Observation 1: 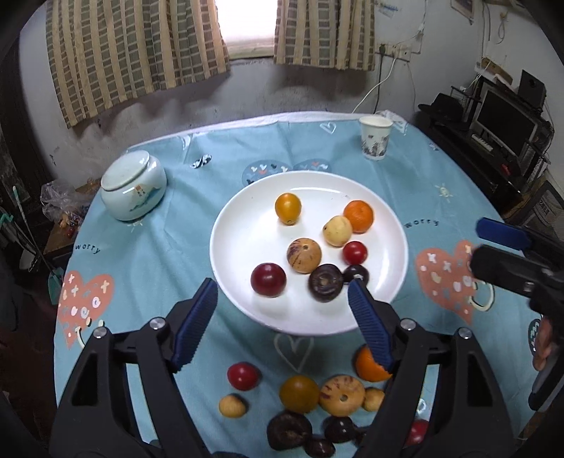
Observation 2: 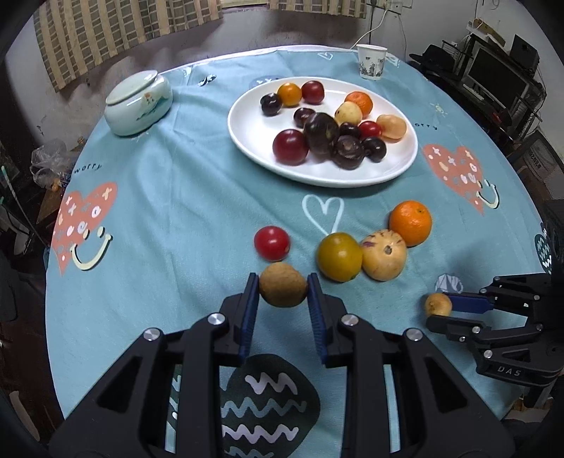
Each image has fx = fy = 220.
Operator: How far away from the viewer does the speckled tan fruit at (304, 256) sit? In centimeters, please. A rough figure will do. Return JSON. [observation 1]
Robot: {"result_cm": 24}
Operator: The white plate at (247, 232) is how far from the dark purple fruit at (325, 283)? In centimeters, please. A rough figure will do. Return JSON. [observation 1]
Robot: {"result_cm": 13}
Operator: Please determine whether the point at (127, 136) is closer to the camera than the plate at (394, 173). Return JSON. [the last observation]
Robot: {"result": false}
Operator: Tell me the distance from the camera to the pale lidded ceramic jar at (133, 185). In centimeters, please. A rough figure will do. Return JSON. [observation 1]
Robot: {"result_cm": 29}
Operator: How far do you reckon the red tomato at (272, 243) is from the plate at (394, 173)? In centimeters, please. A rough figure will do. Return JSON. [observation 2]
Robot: {"result_cm": 14}
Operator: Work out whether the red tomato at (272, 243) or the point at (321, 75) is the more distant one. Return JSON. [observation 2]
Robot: {"result": "point at (321, 75)"}
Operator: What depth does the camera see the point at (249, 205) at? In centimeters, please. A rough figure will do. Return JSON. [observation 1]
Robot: {"result_cm": 32}
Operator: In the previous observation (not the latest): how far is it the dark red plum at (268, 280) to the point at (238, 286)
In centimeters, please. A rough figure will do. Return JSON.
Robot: {"result_cm": 4}
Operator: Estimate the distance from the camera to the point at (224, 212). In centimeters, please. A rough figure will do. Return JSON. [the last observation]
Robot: {"result_cm": 21}
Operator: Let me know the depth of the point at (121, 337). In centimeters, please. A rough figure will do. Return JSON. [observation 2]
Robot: {"result_cm": 14}
